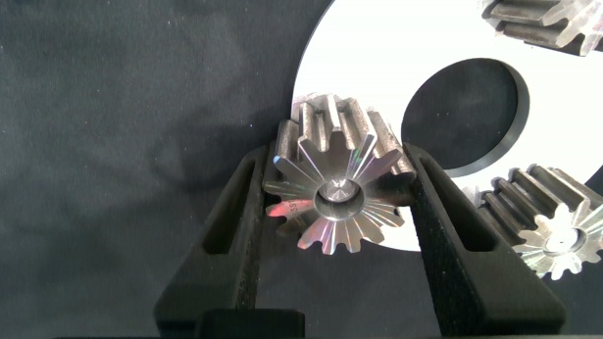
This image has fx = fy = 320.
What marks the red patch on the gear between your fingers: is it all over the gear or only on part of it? Only on part of it
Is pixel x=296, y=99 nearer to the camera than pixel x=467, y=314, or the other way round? pixel x=467, y=314
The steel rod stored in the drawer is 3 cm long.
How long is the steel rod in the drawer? 3 cm
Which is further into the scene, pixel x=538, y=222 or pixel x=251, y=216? pixel x=538, y=222
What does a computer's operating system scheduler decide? It decides which process or thread runs on the processor and when.
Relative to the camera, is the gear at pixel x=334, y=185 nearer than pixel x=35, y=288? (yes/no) Yes.
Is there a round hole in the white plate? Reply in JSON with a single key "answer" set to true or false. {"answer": true}
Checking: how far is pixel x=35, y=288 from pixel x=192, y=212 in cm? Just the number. 10.8
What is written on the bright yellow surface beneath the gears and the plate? The surface is black, not yellow.
